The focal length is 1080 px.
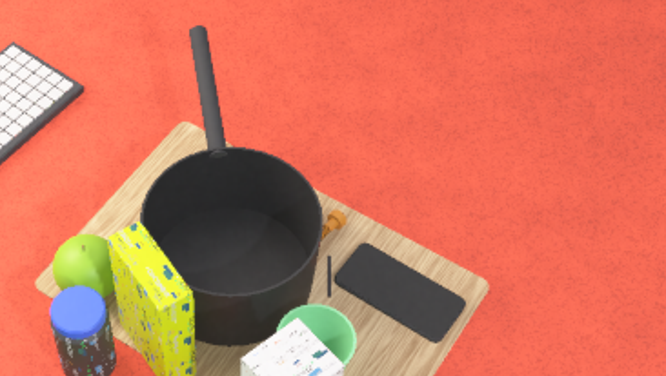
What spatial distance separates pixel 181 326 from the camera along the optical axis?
1.073 m

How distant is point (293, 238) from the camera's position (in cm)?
129.6

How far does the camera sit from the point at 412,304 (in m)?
1.250

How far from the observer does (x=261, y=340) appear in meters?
1.210

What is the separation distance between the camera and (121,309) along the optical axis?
1171 mm

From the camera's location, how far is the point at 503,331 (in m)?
1.253

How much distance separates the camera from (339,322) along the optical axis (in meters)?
1.152

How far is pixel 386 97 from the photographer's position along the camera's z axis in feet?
4.766

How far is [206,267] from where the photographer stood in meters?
1.260
